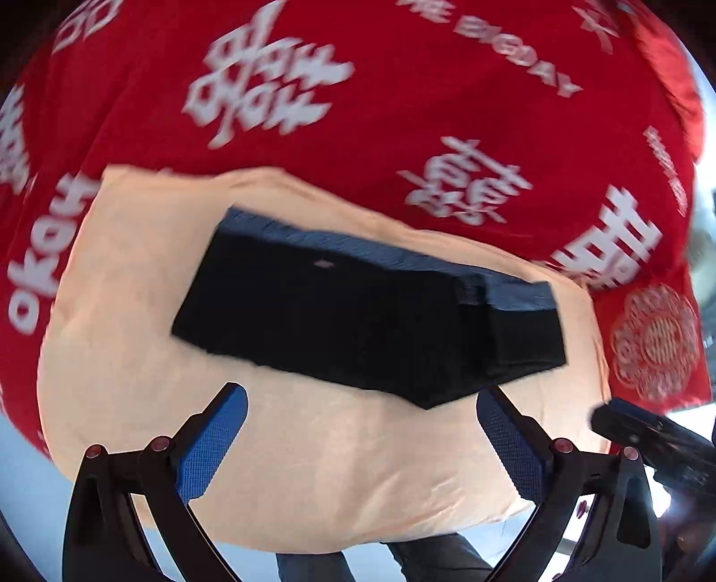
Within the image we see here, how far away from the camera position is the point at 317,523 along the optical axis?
0.249 meters

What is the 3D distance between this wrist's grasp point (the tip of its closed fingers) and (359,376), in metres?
0.178

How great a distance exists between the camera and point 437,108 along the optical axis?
279mm

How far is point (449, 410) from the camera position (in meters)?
0.330

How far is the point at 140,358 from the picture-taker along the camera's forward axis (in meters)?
0.229

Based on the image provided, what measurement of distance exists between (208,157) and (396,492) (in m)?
0.509

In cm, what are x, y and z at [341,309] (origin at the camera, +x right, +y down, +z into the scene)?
(-2.2, 0.4, 31.9)

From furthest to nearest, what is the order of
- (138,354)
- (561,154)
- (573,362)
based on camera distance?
(573,362), (561,154), (138,354)

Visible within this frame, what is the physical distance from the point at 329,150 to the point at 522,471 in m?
0.372

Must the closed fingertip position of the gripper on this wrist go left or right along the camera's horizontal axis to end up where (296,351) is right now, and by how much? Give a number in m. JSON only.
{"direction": "left", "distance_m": 0.067}

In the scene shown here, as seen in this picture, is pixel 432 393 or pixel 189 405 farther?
pixel 432 393

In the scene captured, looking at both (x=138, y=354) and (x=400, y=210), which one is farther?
(x=400, y=210)

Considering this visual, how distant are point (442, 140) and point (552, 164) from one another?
184 mm

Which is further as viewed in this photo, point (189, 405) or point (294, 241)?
point (294, 241)

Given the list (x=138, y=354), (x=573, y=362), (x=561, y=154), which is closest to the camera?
(x=138, y=354)

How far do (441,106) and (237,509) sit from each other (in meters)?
0.540

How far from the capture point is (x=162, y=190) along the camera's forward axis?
11.71 inches

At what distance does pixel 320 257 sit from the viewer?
32.9 centimetres

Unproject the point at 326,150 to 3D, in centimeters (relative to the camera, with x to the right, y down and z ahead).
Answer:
(-4.4, -20.3, 31.9)

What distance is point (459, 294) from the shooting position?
38.0cm

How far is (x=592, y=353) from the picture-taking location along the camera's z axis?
0.491 meters

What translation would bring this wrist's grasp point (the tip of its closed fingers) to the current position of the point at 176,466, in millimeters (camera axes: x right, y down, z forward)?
(-53, 12, -74)

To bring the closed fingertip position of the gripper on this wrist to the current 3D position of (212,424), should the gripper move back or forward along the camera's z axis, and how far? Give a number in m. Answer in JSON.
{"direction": "back", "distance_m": 0.052}

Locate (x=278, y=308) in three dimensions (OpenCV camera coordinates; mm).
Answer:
(-88, 3, 287)

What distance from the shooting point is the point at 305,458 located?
0.875 feet

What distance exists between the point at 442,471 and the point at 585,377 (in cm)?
42.4

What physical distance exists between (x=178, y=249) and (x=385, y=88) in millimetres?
323
